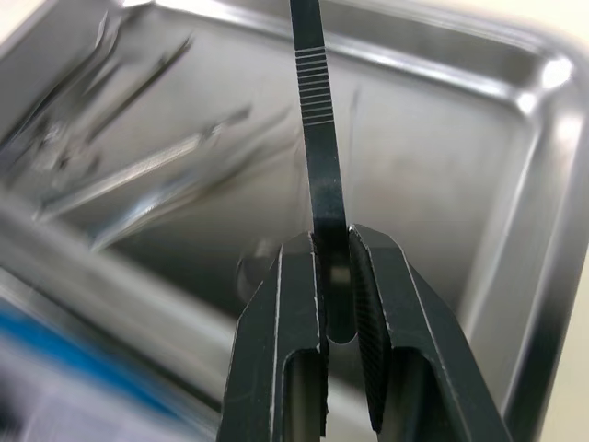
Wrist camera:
Length of the straight line joining the surface at (524, 387) and the thin dark tweezers-like instrument at (313, 121) (inches)? Roughly is fine. Just the number. Answer: 5
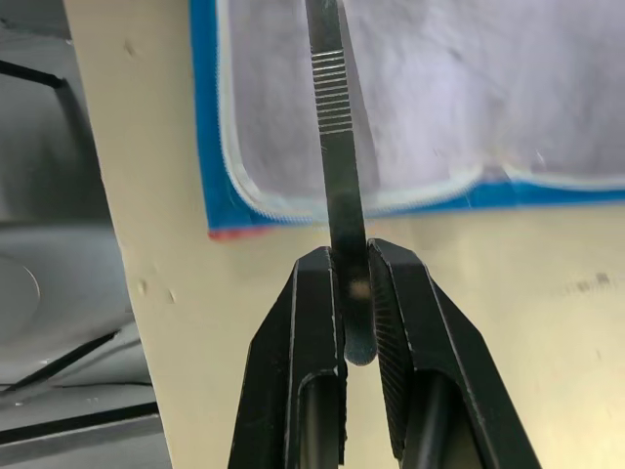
Length of the straight line joining the surface at (373, 179) and the slim metal tweezers at (332, 106) (inches)? Roughly is fine. Just the number. Answer: 1
